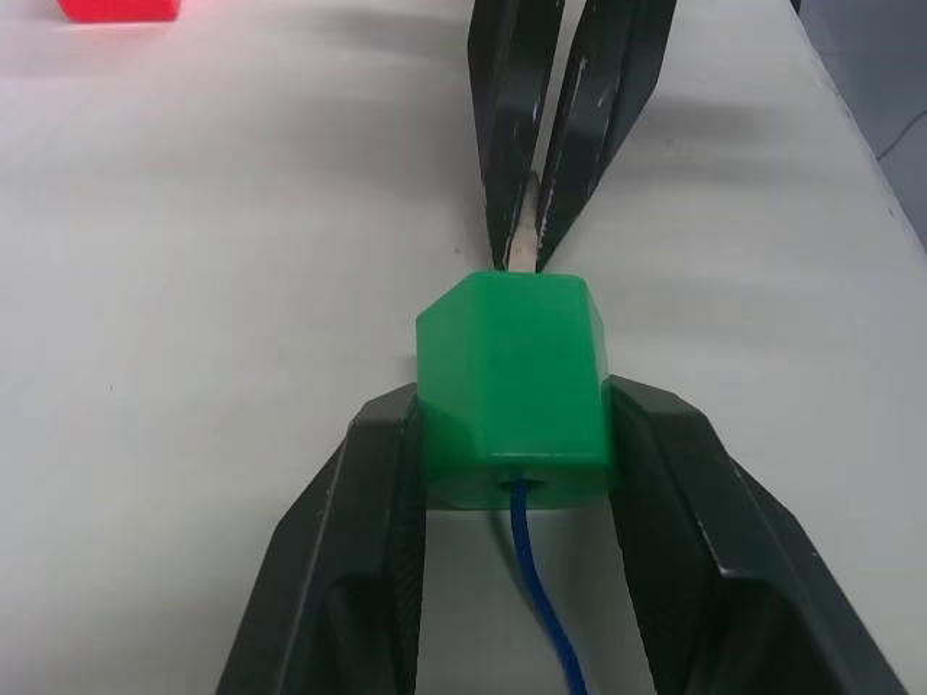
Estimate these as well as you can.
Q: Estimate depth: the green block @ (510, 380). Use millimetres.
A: 79
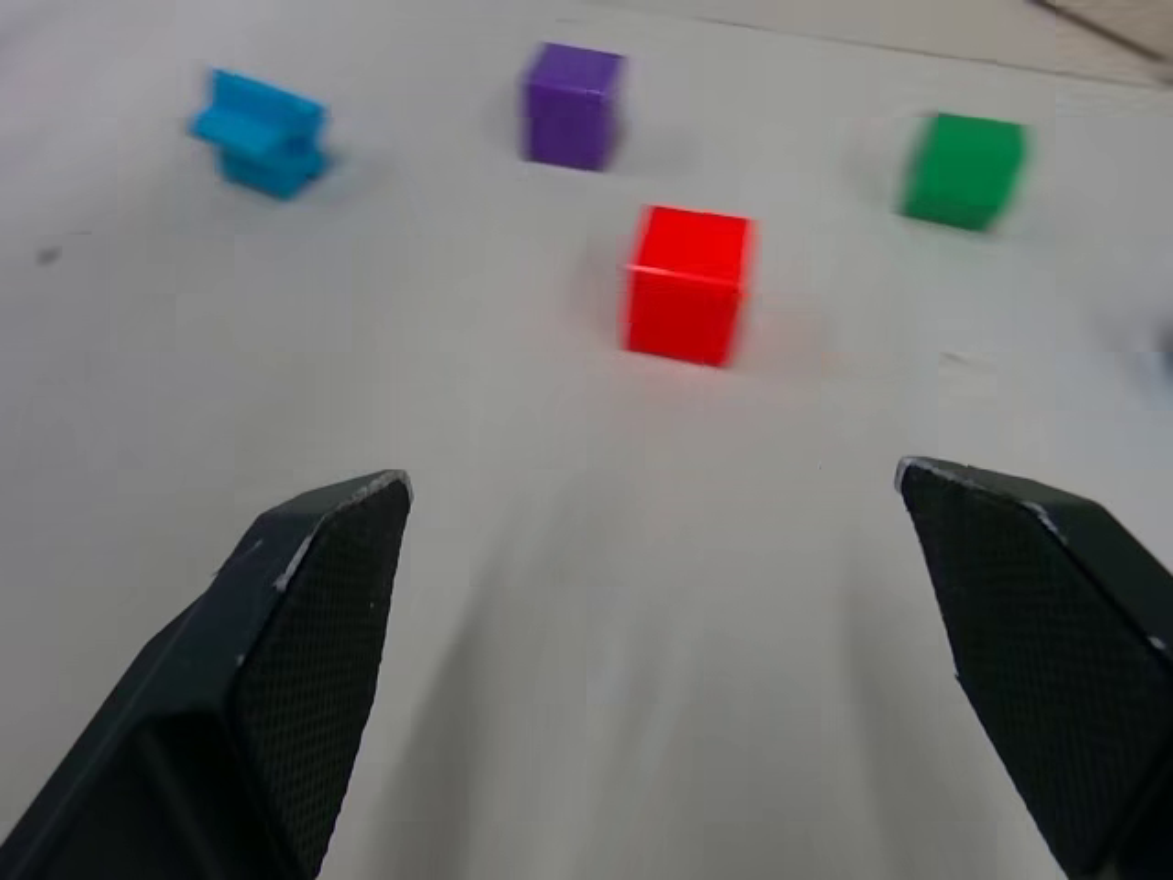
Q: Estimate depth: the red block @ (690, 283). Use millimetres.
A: 179
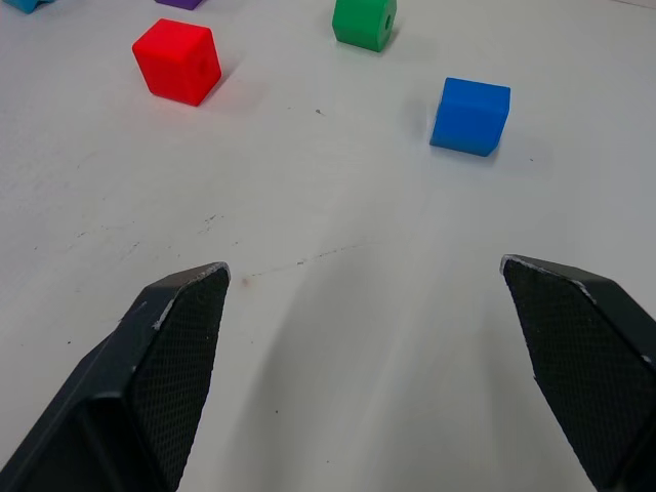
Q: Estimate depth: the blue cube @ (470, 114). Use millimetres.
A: 172
